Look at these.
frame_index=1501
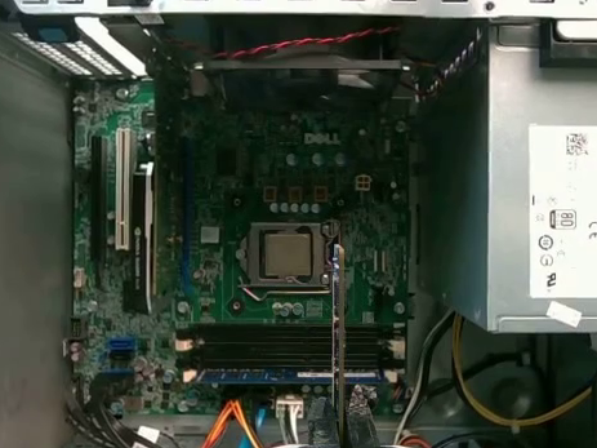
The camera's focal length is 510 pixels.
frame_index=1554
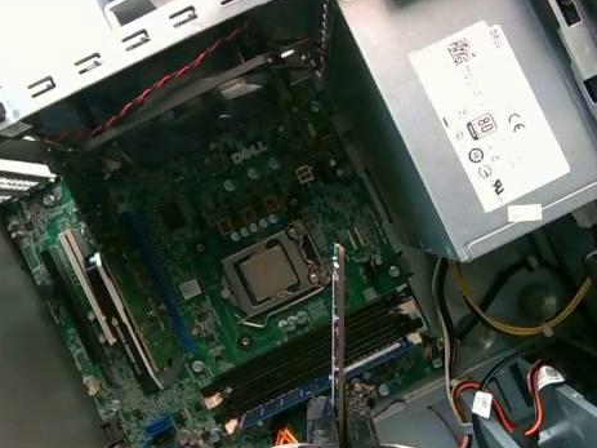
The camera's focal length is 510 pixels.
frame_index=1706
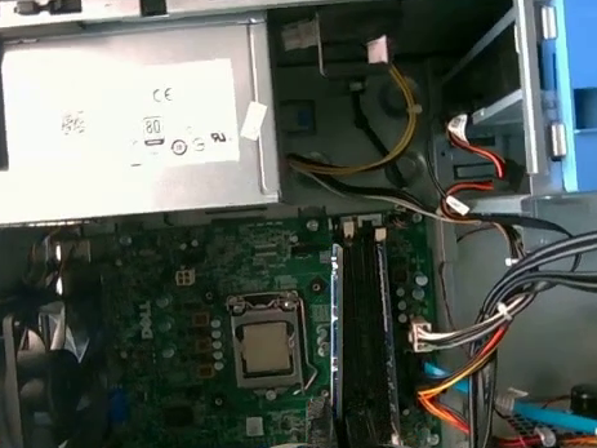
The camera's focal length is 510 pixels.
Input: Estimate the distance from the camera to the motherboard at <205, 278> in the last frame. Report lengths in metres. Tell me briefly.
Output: 0.359 m or so.
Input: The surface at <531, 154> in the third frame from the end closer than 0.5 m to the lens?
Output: yes
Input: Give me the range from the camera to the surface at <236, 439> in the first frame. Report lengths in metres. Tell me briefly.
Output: It's about 0.341 m away.
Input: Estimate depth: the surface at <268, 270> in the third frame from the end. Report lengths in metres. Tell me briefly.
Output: Close to 0.367 m.
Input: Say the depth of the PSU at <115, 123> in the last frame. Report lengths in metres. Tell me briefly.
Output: Around 0.216 m.
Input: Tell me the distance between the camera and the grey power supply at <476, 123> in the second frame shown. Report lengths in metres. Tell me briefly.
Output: Looks like 0.224 m.
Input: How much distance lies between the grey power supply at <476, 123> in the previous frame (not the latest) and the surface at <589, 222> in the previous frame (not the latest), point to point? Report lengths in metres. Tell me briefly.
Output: I'd say 0.115 m.
